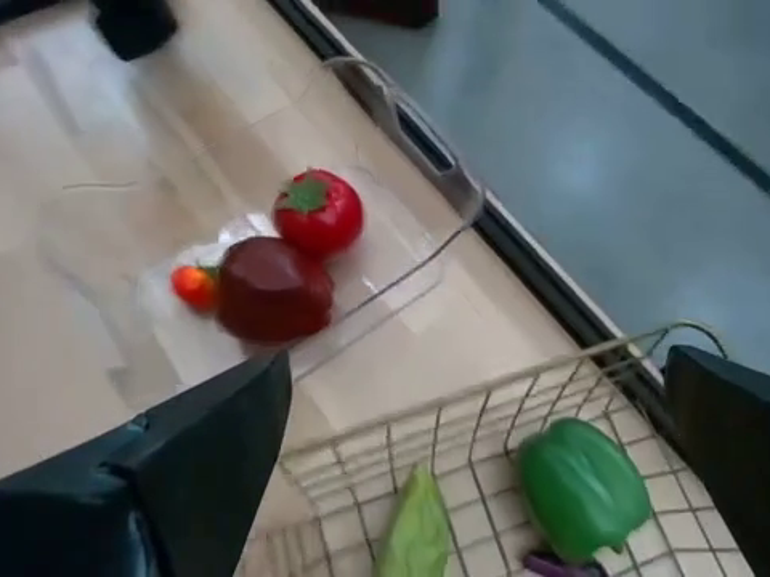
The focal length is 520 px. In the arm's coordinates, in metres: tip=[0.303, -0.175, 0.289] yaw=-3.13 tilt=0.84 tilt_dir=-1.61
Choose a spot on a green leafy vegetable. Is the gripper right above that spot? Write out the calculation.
Green leafy vegetable: pixel (421, 529)
Spot straight below the gripper: (413, 497)
Error right in the image ≈ 0.004 m
Error up in the image ≈ -0.019 m
Image right, in the arm's axes = (cos(yaw), sin(yaw)) = (cos(-3.13), sin(-3.13)) = (-1.000, -0.012)
Image up, in the arm's axes = (-sin(yaw), cos(yaw)) = (0.012, -1.000)
Move = error right · image right + error up · image up = 0.004 · (-1.000, -0.012) + (-0.019) · (0.012, -1.000) = (-0.004, 0.019) m
Goal = tip + move = (0.303, -0.175) + (-0.004, 0.019) = (0.299, -0.156) m
Distance to move = √((-0.004)² + 0.019²) = 0.019 m
Lined up (within 0.02 m)? 0.019 < 0.02, so yes
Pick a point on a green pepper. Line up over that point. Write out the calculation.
Green pepper: pixel (583, 484)
Spot straight below the gripper: (413, 497)
Error right in the image ≈ 0.102 m
Error up in the image ≈ 0.006 m
Image right, in the arm's axes = (cos(yaw), sin(yaw)) = (cos(-3.13), sin(-3.13)) = (-1.000, -0.012)
Image up, in the arm's axes = (-sin(yaw), cos(yaw)) = (0.012, -1.000)
Move = error right · image right + error up · image up = 0.102 · (-1.000, -0.012) + 0.006 · (0.012, -1.000) = (-0.102, -0.007) m
Goal = tip + move = (0.303, -0.175) + (-0.102, -0.007) = (0.201, -0.182) m
Distance to move = √((-0.102)² + (-0.007)²) = 0.102 m
Already lined up (within 0.02 m)? 0.102 ≥ 0.02, so no
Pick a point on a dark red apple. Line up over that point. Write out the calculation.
Dark red apple: pixel (276, 289)
Spot straight below the gripper: (413, 497)
Error right in the image ≈ -0.095 m
Error up in the image ≈ 0.124 m
Image right, in the arm's axes = (cos(yaw), sin(yaw)) = (cos(-3.13), sin(-3.13)) = (-1.000, -0.012)
Image up, in the arm's axes = (-sin(yaw), cos(yaw)) = (0.012, -1.000)
Move = error right · image right + error up · image up = -0.095 · (-1.000, -0.012) + 0.124 · (0.012, -1.000) = (0.096, -0.123) m
Goal = tip + move = (0.303, -0.175) + (0.096, -0.123) = (0.399, -0.298) m
Distance to move = √(0.096² + (-0.123)²) = 0.156 m
Already lined up (within 0.02 m)? 0.156 ≥ 0.02, so no
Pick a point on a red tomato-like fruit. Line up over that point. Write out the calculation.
Red tomato-like fruit: pixel (320, 212)
Spot straight below the gripper: (413, 497)
Error right in the image ≈ -0.073 m
Error up in the image ≈ 0.190 m
Image right, in the arm's axes = (cos(yaw), sin(yaw)) = (cos(-3.13), sin(-3.13)) = (-1.000, -0.012)
Image up, in the arm's axes = (-sin(yaw), cos(yaw)) = (0.012, -1.000)
Move = error right · image right + error up · image up = -0.073 · (-1.000, -0.012) + 0.190 · (0.012, -1.000) = (0.075, -0.189) m
Goal = tip + move = (0.303, -0.175) + (0.075, -0.189) = (0.378, -0.364) m
Distance to move = √(0.075² + (-0.189)²) = 0.203 m
Already lined up (within 0.02 m)? 0.203 ≥ 0.02, so no
